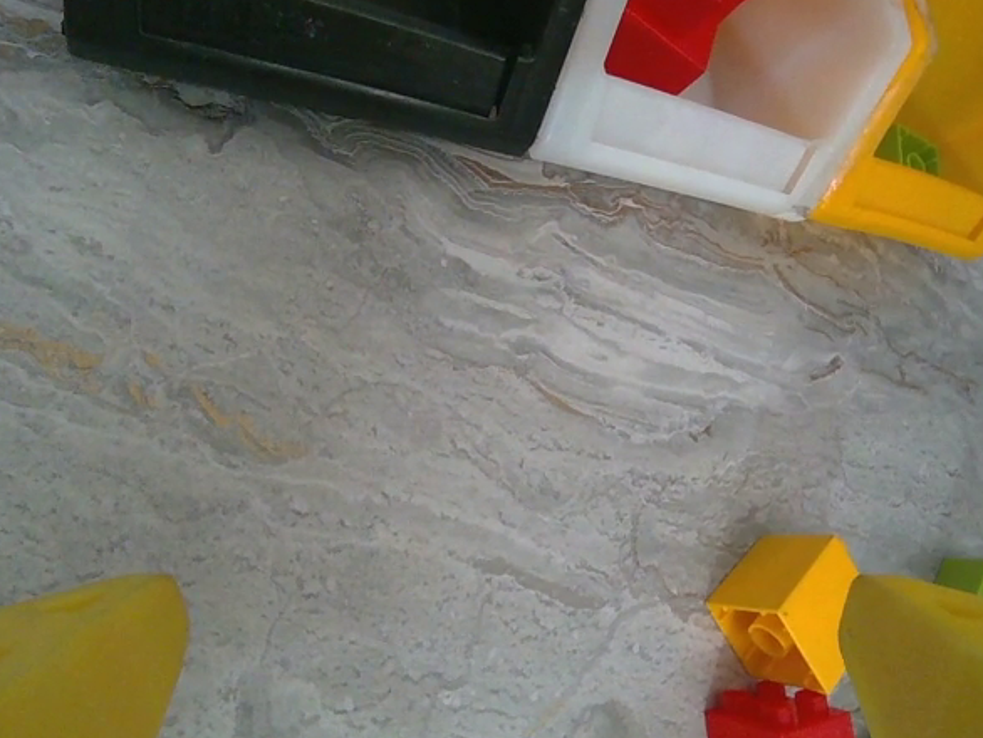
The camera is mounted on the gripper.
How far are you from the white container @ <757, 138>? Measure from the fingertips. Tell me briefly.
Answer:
My estimate: 19.6 centimetres.
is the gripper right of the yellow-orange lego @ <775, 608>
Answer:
no
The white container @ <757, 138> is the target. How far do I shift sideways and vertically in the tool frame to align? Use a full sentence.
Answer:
Move the gripper 8.5 centimetres to the right and 4.5 centimetres up.
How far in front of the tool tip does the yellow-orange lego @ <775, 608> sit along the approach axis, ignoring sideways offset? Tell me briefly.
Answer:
The yellow-orange lego @ <775, 608> is 8.1 centimetres ahead.
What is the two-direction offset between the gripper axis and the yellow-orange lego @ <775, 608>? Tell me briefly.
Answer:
Shift 8.1 centimetres to the right and 8.2 centimetres down.
